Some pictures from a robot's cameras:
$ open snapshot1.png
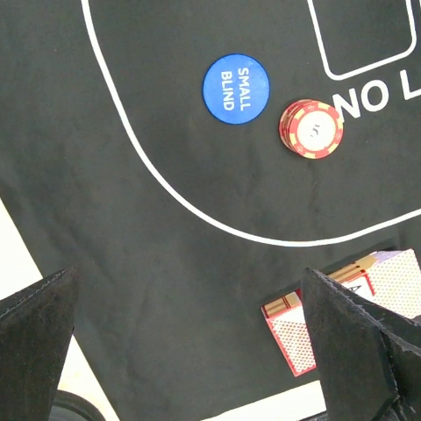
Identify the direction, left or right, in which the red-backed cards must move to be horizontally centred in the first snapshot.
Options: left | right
left
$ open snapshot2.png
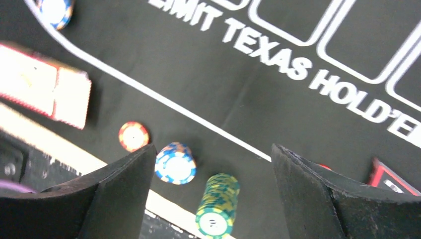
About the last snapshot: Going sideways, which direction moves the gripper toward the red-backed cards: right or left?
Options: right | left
left
